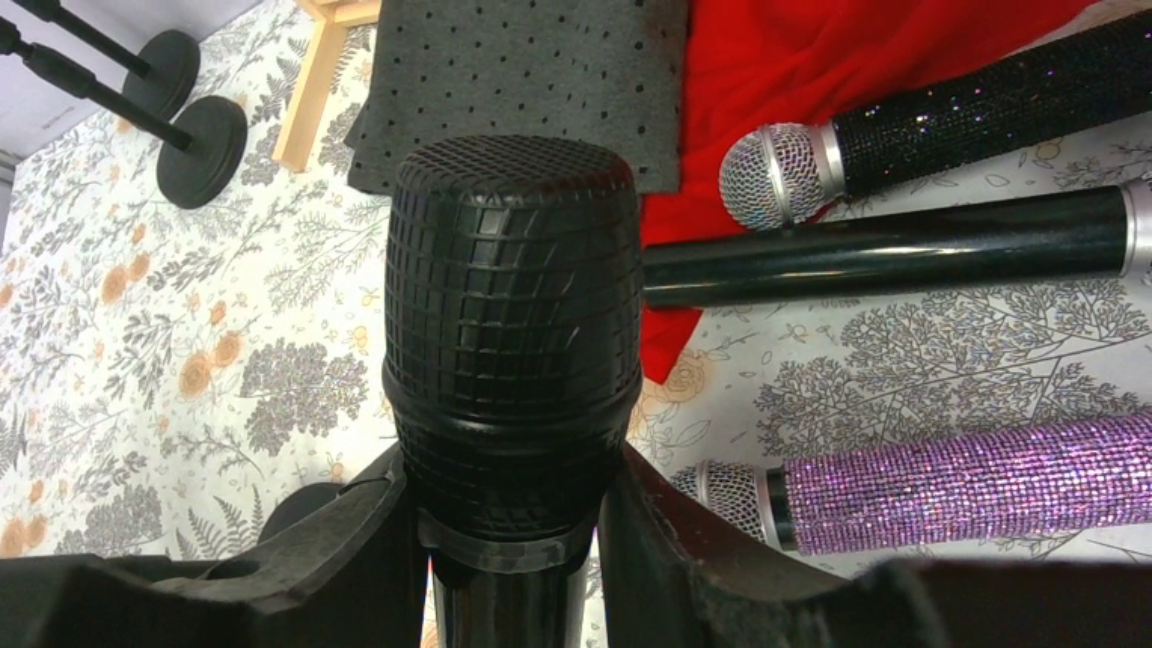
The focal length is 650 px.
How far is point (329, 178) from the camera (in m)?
0.52
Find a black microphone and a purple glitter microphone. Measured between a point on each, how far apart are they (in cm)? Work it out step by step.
Black microphone: at (513, 302), depth ≈ 8.7 cm
Purple glitter microphone: at (959, 475), depth ≈ 24.3 cm
Gap across the image ≈ 17.3 cm
Depth gap = 24.3 - 8.7 = 15.6 cm
Distance = √(gap across the image² + depth gap²) = √(17.3² + 15.6²) = 23.3 cm
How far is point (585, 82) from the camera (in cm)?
36.9
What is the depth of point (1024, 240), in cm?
24.8
